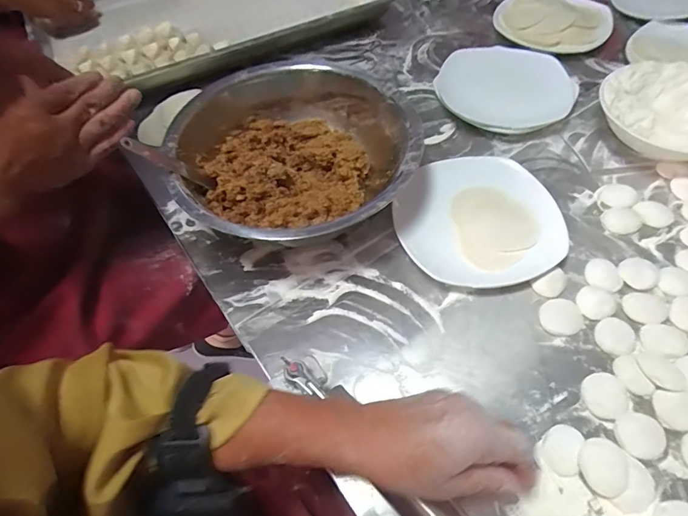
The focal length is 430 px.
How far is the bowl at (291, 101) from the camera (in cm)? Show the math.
Opposite edges: (162, 145), (423, 145)
Physical size ≈ 31.1 cm
Size in the image = 423 - 162 = 261 px
Distance from the camera = focal length * physical size / size in the image = 430 * 31.1 / 261 = 51.2 cm
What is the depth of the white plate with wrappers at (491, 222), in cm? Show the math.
Opposite edges: (393, 222), (565, 222)
Physical size ≈ 19.4 cm
Size in the image = 565 - 393 = 172 px
Distance from the camera = focal length * physical size / size in the image = 430 * 19.4 / 172 = 48.5 cm
